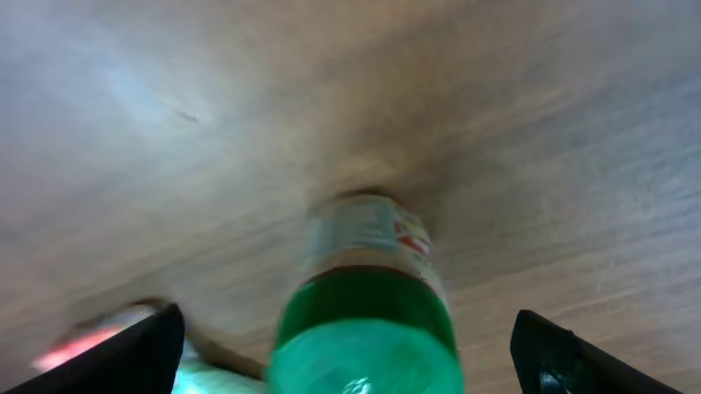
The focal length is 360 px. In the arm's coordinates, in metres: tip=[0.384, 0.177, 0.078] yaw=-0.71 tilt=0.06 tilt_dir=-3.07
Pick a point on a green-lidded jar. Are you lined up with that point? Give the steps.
Green-lidded jar: at (366, 343)
Spot straight below the gripper: (349, 285)
Error right in the picture ≈ 0.005 m
Error up in the picture ≈ -0.012 m
Picture right, in the arm's axes = (cos(yaw), sin(yaw)) = (cos(-0.71), sin(-0.71)) = (0.758, -0.652)
Picture up, in the arm's axes = (-sin(yaw), cos(yaw)) = (0.652, 0.758)
Move = error right · picture right + error up · picture up = 0.005 · (0.758, -0.652) + (-0.012) · (0.652, 0.758) = (-0.004, -0.012) m
New position = tip + move = (0.384, 0.177) + (-0.004, -0.012) = (0.380, 0.165) m
Distance to move = √((-0.004)² + (-0.012)²) = 0.013 m
Lined up (within 0.02 m)? 0.013 < 0.02, so yes
